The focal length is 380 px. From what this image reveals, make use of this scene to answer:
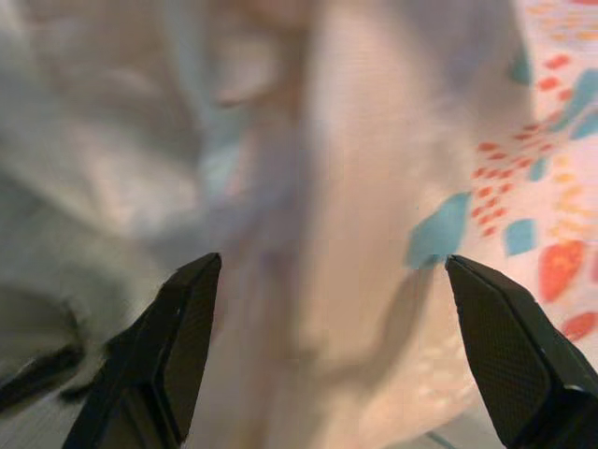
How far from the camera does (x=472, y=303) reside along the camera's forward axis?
9.8cm

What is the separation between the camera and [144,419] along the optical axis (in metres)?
0.068

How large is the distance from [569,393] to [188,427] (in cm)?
7.4

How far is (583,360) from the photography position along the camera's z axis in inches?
2.76

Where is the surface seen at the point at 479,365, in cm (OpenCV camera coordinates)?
(4.4, 3.6, 9.2)

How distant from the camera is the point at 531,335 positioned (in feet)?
0.245

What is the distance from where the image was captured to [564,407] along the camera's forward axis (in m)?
0.067

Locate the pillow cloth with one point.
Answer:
[374, 140]

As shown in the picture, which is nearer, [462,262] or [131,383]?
[131,383]

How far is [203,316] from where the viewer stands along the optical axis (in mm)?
93

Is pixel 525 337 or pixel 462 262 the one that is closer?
pixel 525 337

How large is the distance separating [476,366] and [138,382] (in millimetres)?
78

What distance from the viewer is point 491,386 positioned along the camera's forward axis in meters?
0.087

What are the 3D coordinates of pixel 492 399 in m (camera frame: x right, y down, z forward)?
(0.044, 0.041, 0.085)

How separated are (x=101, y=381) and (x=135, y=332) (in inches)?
0.43

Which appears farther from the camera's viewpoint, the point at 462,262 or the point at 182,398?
the point at 462,262

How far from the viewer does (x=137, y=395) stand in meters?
0.066
